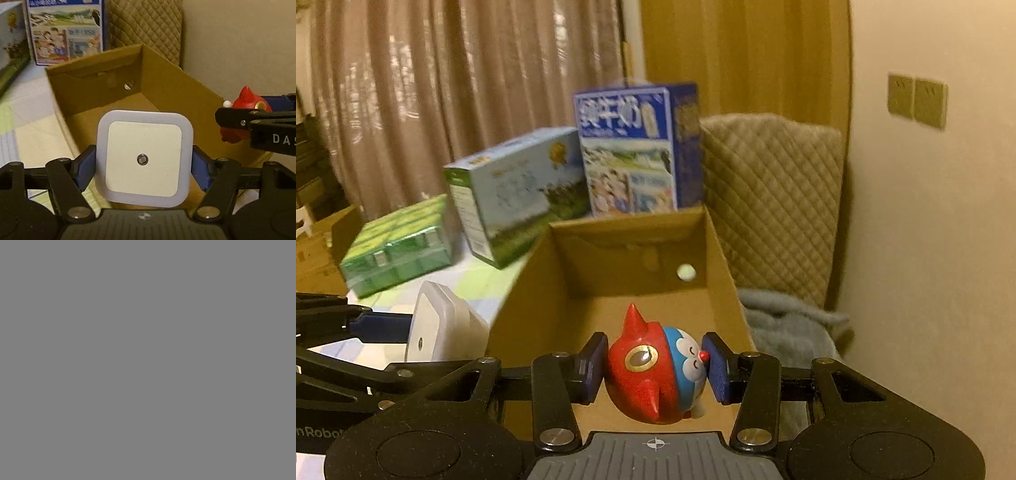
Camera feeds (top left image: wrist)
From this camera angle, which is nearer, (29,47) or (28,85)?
(28,85)

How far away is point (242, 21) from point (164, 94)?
496 mm

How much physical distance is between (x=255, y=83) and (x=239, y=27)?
0.221m

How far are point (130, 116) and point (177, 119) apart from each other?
1.16 inches

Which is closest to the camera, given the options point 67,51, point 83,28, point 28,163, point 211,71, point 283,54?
point 28,163

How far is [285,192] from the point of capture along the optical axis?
2.59 inches

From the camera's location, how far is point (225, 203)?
2.66 inches

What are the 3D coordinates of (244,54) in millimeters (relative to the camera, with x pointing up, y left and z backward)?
(239, -363, -748)

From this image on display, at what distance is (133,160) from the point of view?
5.33 inches

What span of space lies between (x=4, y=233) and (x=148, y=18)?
794 millimetres

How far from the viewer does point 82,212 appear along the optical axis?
64 mm

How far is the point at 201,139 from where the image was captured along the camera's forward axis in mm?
397

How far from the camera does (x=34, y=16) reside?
1.621 feet

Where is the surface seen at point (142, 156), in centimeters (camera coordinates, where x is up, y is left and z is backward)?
(-2.3, 0.3, -13.6)

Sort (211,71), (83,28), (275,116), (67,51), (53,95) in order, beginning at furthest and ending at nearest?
(211,71), (67,51), (83,28), (53,95), (275,116)

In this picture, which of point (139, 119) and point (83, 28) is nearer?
point (139, 119)

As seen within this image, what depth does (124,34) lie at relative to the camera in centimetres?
70.3

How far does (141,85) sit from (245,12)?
0.493 m

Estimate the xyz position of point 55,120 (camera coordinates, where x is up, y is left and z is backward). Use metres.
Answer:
(-0.004, 0.196, -0.444)

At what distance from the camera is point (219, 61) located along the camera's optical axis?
0.853 metres

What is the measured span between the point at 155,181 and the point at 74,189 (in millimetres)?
65

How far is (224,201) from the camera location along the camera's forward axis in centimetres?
6.9

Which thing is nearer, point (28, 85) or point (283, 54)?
point (28, 85)
